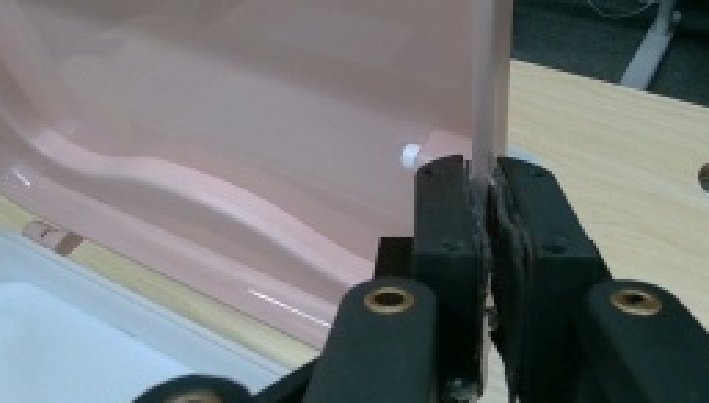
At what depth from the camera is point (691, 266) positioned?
0.352m

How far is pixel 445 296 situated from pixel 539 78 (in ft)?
1.531

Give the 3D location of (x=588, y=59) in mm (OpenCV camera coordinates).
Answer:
(654, -396, 1587)

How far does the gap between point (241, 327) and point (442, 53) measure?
271mm

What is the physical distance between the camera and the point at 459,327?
0.079m

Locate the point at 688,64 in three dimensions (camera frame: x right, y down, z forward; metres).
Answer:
(0.908, -0.371, 1.516)

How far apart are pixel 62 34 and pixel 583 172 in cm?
33.9

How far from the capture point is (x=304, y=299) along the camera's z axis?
0.653 feet

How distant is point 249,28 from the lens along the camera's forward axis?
0.162 m

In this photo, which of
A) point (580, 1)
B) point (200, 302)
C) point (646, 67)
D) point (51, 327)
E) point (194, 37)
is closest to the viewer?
point (194, 37)

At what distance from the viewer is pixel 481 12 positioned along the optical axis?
0.083m

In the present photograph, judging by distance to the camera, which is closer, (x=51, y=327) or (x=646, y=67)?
(x=51, y=327)

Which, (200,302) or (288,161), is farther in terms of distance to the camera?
(200,302)

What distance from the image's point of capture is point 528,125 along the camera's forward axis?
462 millimetres

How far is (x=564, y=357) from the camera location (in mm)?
76

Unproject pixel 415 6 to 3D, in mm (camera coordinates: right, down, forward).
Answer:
(12, -39, 118)

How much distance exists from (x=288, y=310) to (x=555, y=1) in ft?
6.195

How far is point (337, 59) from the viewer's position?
0.488 feet

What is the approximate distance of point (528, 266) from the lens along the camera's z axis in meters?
0.077

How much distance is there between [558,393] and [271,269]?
0.136m

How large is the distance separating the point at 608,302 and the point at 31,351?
9.12 inches

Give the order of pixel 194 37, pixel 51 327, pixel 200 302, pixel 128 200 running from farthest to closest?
pixel 200 302, pixel 51 327, pixel 128 200, pixel 194 37
